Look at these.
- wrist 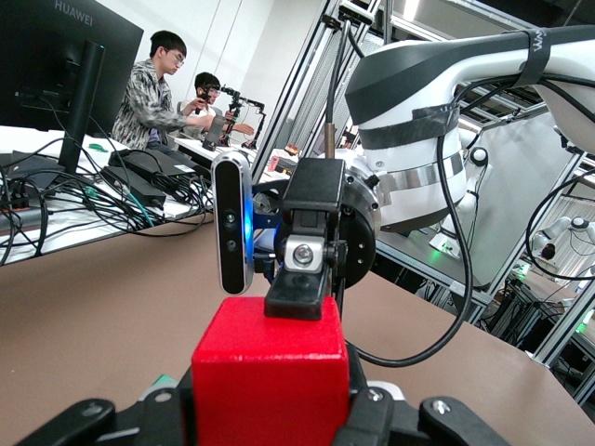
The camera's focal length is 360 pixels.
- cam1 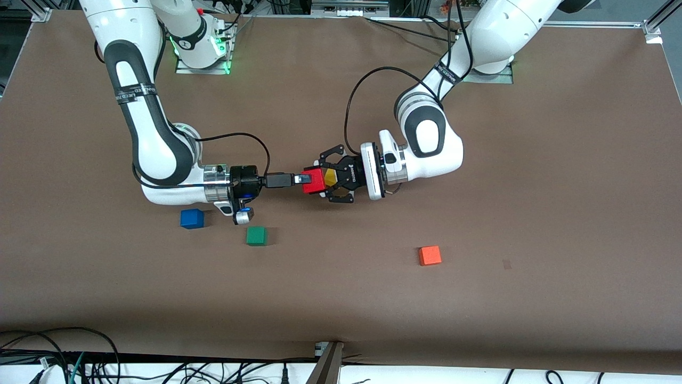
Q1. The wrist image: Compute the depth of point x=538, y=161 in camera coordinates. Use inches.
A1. 86.1 in

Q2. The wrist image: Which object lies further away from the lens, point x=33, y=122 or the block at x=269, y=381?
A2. point x=33, y=122

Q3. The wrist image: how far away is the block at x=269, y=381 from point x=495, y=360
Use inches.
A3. 46.2 in

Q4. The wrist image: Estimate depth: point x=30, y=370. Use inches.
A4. 15.9 in

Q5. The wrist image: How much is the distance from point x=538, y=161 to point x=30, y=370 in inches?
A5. 101.3 in

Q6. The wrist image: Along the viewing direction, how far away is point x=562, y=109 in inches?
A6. 14.4 in

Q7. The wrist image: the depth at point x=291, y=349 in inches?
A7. 4.5 in

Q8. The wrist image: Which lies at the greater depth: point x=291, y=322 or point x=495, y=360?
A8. point x=495, y=360

